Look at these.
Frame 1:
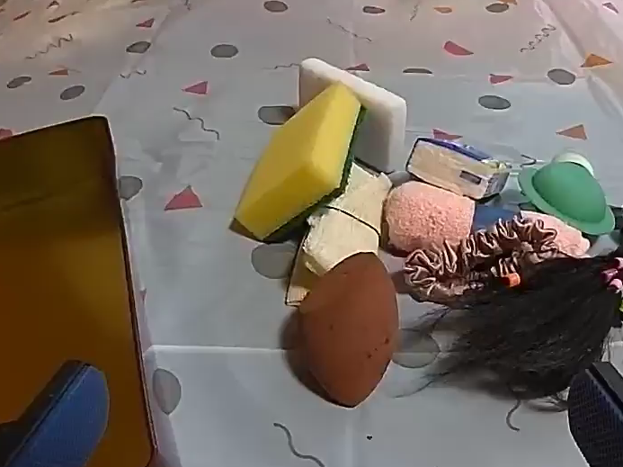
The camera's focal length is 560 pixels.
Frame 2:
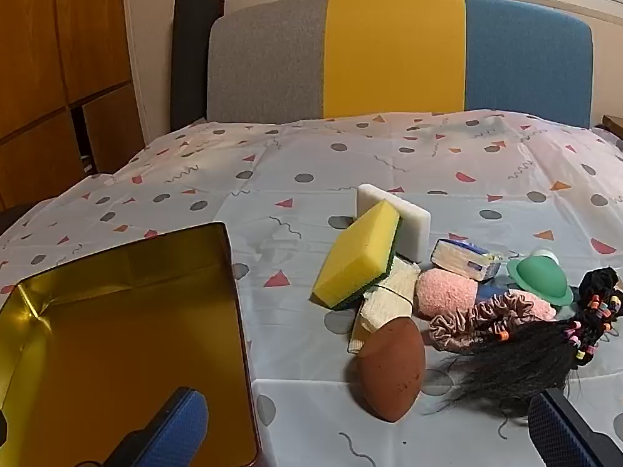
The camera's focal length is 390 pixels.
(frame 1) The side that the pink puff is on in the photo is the right.
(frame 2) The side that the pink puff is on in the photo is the right.
